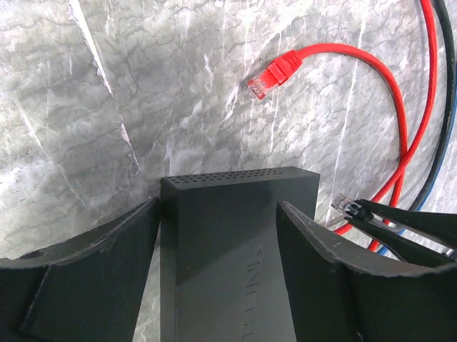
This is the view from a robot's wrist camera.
The red plug at [283, 67] — how wide is it in reality (centimetres)? Answer in a sentence. In reality, the red plug at [283, 67] is 1.2 cm wide.
The black box at [224, 295] is how far from the red plug at [283, 67] (centimetres)? Answer in a sentence. The straight-line distance between the red plug at [283, 67] and the black box at [224, 295] is 13.4 cm.
